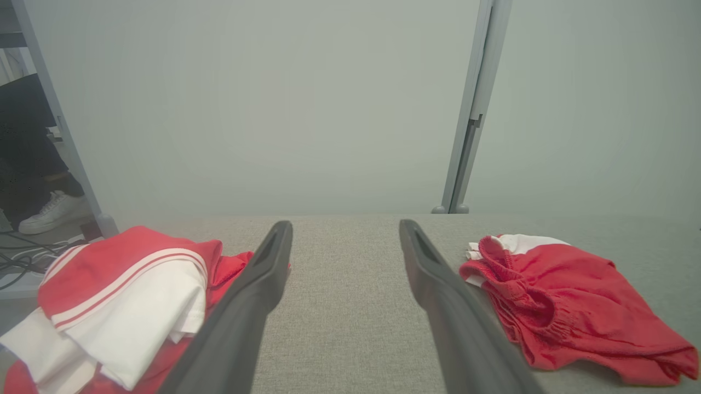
If you measured straight from the surface at <207, 117> to the surface at <490, 375> with a ruler, what would you get (cm)? Just the number.
Answer: 74.4
What's the depth of the surface at <490, 375> in this frame (cm)? Just the number.
Answer: 5.3
hey which is further back, the surface at <164, 231> or the surface at <217, 71>
Answer: surface at <217, 71>
Please estimate how far the surface at <506, 152> lies from the surface at <217, 71>. In cm, please. Just the number.
Answer: 76.9
What distance is the surface at <188, 125> from the camera at (cm)? Just the number.
Answer: 64.5
Which is nearer to us in this shot, the surface at <207, 117> or the surface at <506, 152>?
Answer: surface at <207, 117>
Distance of the surface at <433, 121> from the lens (cm)? Just the number.
Answer: 69.1
